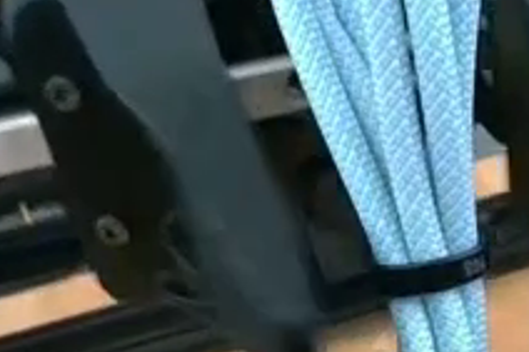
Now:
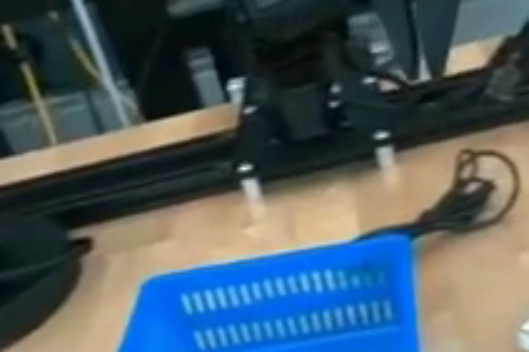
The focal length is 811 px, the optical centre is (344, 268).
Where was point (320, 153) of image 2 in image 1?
[360, 297]
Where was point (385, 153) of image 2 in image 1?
hidden
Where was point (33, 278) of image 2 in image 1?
out of view
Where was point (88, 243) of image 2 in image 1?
out of view
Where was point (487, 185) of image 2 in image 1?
out of view
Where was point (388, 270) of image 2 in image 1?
out of view
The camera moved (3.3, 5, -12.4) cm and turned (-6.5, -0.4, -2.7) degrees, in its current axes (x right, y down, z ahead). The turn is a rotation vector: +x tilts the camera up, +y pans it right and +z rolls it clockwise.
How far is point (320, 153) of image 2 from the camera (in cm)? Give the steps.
Same point in image 1: (360, 297)
Lens distortion: small
Without the rotation = (360, 297) rotated by (6.5, 0.4, 2.7) degrees = (366, 206)
Parallax in y = 206 - 153 = 53 px
Pixels from centre = 206 - 268 = -62 px
Depth = (focal length * move down - pixels from centre * move ahead) / parallax = (811 * 5 - (-62) * (-12.4)) / 53 = (4055 - 768.8) / 53 = 3286.2 / 53 = 62.0 cm
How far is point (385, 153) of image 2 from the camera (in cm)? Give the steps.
Same point in image 1: hidden, so can't triangulate
Depth: about 62.1 cm
